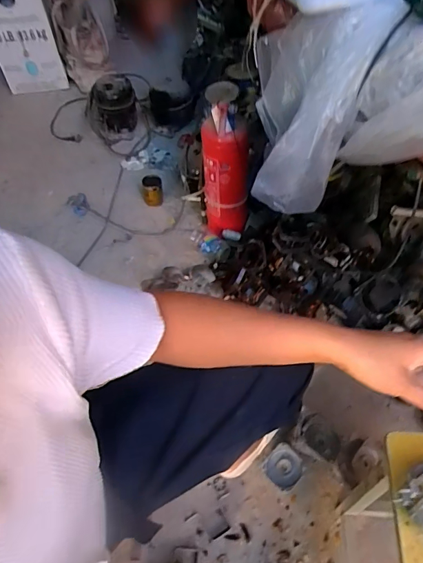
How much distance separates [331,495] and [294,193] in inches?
25.28

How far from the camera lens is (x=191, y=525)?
79.3 cm

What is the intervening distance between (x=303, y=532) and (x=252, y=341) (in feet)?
2.042

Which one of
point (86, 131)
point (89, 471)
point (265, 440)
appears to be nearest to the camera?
point (89, 471)

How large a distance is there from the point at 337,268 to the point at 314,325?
73.9 centimetres

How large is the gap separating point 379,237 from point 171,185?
2.616ft

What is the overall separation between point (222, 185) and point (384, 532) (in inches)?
37.11

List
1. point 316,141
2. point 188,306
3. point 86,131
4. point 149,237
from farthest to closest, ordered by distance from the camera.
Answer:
point 86,131
point 149,237
point 316,141
point 188,306

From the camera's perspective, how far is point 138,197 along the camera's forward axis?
1.467m

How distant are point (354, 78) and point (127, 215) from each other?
0.977m

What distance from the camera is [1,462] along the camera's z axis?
214 millimetres

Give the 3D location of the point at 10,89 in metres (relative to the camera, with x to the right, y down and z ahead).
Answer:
(-0.850, -0.823, 1.885)

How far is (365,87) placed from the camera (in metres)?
0.632

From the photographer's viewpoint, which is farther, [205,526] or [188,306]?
[205,526]

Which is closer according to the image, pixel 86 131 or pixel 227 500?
pixel 227 500

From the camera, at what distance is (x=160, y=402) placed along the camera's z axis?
0.556 m

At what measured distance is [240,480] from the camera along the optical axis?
86.3 cm

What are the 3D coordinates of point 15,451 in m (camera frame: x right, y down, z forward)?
(-0.104, 0.093, 0.222)

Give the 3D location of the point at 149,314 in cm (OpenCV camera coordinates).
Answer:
(-5.4, 3.2, 37.4)

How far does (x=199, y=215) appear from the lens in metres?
1.359

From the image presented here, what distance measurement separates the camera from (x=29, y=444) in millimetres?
233

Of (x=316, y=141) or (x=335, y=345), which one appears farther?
(x=316, y=141)

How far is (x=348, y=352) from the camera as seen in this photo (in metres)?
0.386
